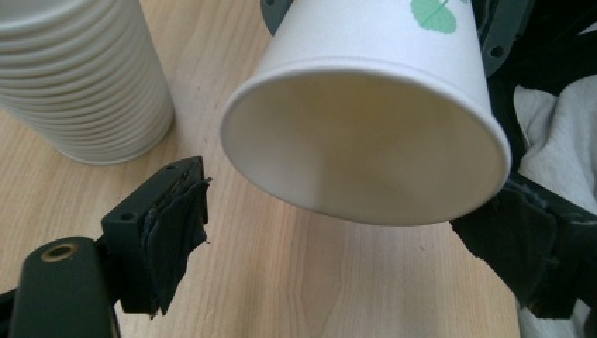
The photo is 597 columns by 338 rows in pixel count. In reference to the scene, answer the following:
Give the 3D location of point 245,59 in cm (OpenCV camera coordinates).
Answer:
(-3.7, -7.8, 21.9)

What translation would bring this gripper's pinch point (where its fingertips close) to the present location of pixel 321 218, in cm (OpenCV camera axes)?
(0.4, 2.4, 7.4)

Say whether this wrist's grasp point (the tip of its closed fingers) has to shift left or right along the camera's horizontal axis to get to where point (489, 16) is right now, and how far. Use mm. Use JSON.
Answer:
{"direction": "right", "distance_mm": 40}

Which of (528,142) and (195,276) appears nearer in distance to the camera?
(195,276)

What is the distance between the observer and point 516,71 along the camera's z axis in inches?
11.57

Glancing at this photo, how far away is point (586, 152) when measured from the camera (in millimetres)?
220

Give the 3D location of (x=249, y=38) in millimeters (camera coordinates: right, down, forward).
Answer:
(-35, -97, 227)

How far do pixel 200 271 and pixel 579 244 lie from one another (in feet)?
0.508

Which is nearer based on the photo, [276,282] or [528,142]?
[276,282]

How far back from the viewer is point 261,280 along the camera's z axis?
0.167 meters

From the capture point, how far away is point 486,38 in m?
0.079

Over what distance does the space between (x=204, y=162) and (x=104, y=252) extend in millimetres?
126

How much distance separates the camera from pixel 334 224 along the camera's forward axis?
18.6 cm

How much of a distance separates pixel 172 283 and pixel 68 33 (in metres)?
0.086

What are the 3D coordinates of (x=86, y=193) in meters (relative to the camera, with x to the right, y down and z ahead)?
(-0.117, 0.014, 0.168)

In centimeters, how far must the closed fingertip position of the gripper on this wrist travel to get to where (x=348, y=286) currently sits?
8.9

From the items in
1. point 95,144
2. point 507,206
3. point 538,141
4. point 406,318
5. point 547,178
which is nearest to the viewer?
point 507,206

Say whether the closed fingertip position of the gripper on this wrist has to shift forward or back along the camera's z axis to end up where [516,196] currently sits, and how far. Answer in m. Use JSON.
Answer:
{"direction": "back", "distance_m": 0.043}

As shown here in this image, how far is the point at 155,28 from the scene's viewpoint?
8.49 inches

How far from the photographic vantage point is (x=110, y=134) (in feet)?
0.492

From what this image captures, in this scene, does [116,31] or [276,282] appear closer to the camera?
[116,31]

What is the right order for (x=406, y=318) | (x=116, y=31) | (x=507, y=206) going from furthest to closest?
(x=406, y=318)
(x=116, y=31)
(x=507, y=206)

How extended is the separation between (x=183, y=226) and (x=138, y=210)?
0.015m

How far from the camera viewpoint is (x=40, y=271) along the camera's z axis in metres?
0.055

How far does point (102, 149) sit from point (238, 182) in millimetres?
74

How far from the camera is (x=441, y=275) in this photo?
18.7 cm

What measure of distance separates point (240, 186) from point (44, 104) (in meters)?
0.099
